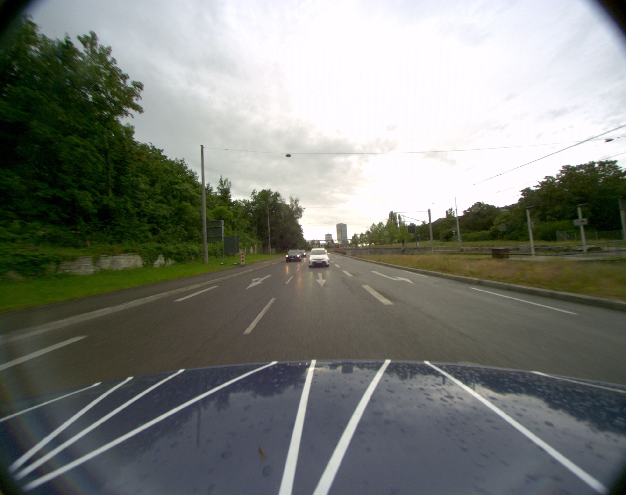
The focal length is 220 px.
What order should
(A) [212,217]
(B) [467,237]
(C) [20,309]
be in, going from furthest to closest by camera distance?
1. (B) [467,237]
2. (A) [212,217]
3. (C) [20,309]

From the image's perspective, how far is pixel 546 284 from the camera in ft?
22.5

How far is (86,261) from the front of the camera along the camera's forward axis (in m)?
11.5

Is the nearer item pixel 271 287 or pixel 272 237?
pixel 271 287

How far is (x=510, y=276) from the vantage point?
8.26m

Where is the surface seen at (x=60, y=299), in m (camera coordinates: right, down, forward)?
(-8.37, 1.63, 7.27)

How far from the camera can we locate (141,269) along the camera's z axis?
578 inches

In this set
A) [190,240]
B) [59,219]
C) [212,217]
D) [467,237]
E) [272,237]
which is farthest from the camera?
[467,237]

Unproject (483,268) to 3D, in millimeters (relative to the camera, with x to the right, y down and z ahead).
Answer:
(7646, 831, 9912)

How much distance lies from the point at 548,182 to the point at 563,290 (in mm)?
65309

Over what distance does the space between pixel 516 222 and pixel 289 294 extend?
66.6m

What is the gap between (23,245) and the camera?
956 cm

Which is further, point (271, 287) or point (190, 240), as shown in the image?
point (190, 240)

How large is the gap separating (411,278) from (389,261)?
9.51 m

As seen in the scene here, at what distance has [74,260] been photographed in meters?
10.9

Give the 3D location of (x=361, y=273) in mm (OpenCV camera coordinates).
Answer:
(3061, 1533, 14173)

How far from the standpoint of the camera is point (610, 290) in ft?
19.0

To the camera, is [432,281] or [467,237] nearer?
[432,281]

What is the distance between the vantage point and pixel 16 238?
31.7ft

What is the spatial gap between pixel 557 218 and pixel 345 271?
54196 millimetres

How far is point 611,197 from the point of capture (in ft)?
129

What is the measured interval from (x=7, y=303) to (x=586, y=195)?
2613 inches

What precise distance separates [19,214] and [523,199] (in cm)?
7775
